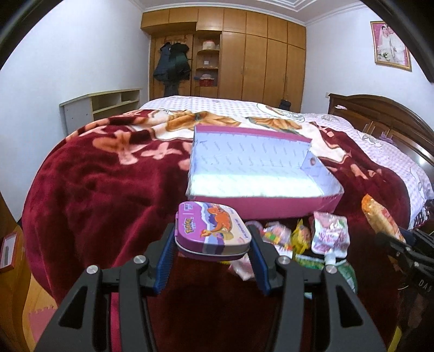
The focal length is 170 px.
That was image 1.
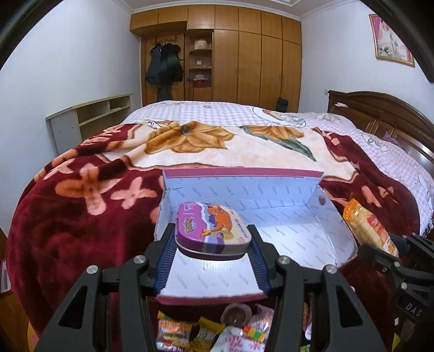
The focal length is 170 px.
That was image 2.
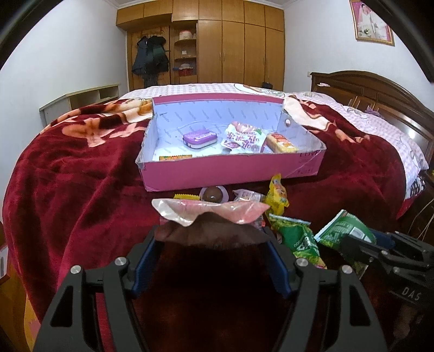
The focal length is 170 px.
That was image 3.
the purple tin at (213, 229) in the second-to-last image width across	4.7cm.
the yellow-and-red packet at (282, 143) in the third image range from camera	27.0cm.
